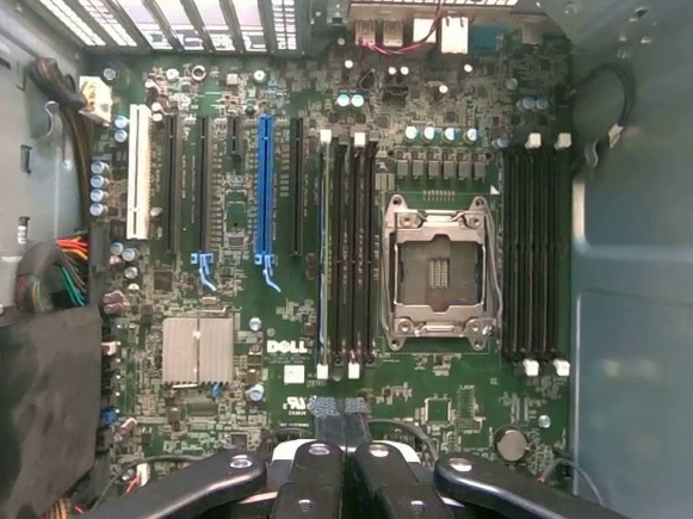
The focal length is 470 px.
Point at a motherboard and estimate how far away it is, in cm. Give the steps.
Position in the image: (307, 208)
Edges: (111, 251), (504, 253)
Size in pixels = √((504 - 111)² + (253 - 251)²) = 393 px
Real size ≈ 26.2 cm
Distance = focal length · real size / size in pixels = 470 · 26.2 / 393 = 31.3 cm
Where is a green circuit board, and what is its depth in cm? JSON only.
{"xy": [457, 390], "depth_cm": 31.6}
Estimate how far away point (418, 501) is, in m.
0.075
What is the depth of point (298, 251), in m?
0.310
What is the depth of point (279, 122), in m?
0.317
